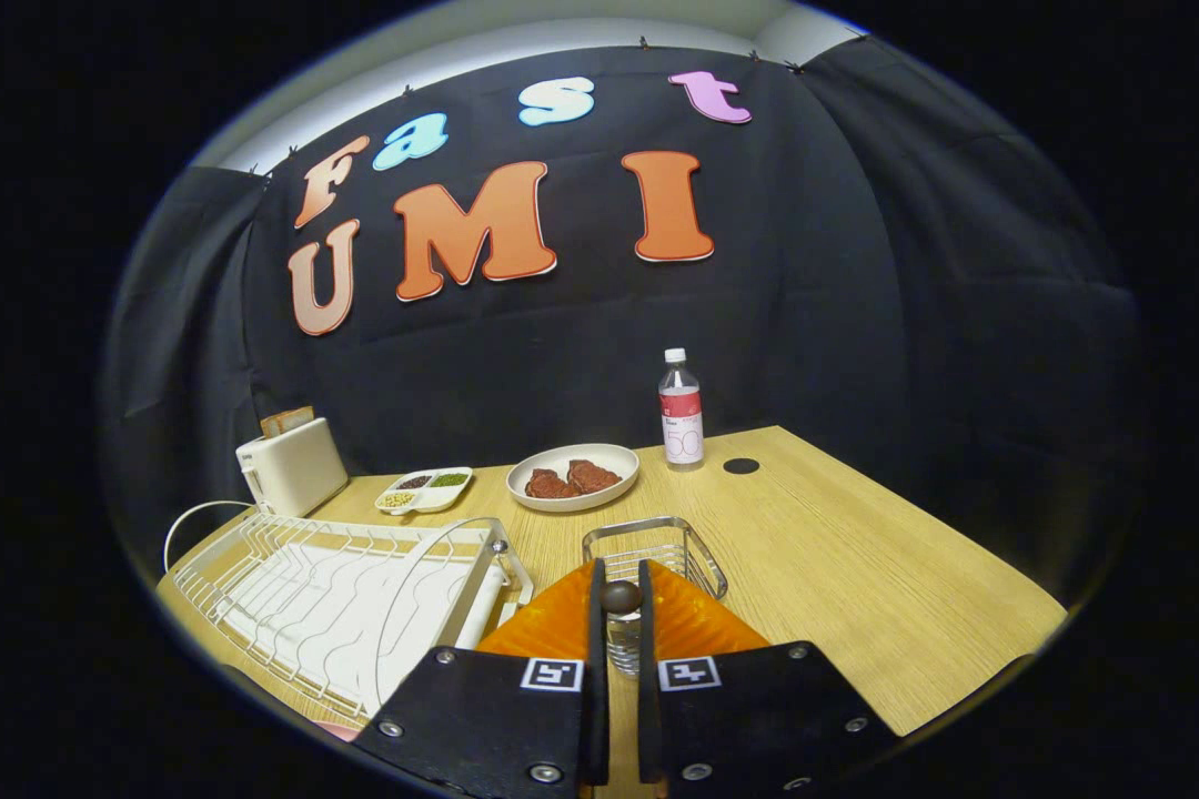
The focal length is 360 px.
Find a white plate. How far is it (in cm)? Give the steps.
Pixel: (615, 458)
Endpoints: (508, 489), (639, 467)
Apparent size = √((639 - 508)² + (489 - 467)²) = 133 px
True size ≈ 18.2 cm
Depth = focal length × true size / apparent size = 360 × 18.2 / 133 = 49.3 cm
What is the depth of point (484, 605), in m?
0.229
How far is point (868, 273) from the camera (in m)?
0.586
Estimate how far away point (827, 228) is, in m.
0.565
